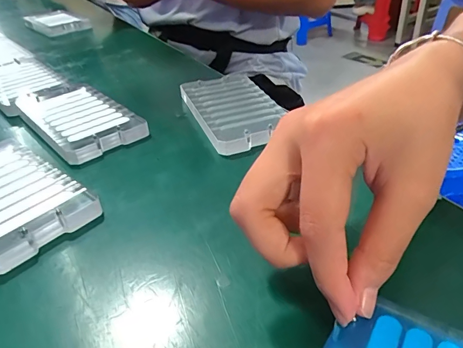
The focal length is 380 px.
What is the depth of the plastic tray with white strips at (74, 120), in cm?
33.8
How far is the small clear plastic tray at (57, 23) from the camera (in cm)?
62.4
